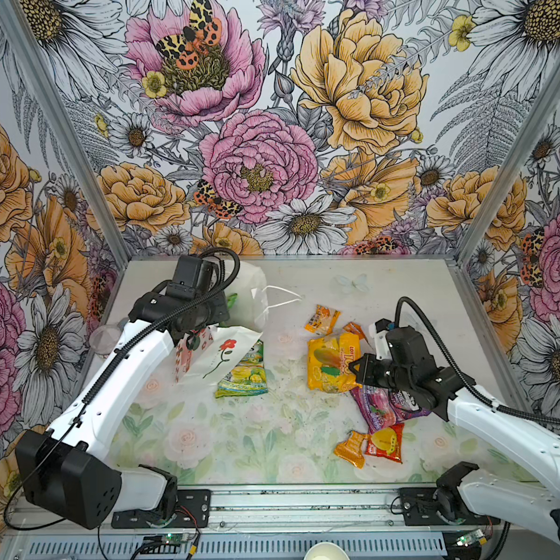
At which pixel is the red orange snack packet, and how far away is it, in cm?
(387, 441), 83.0 cm
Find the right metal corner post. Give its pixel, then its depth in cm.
(505, 168), 100.5 cm
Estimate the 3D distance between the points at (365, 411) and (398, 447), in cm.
10.6
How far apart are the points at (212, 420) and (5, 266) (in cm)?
56.0
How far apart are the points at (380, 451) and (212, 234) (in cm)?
81.5
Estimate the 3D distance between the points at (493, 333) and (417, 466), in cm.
52.6
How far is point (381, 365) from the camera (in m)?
0.738
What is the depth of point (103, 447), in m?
0.424
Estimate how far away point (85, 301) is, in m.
1.028
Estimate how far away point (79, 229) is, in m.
0.991
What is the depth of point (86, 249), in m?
1.032
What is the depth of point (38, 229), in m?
0.818
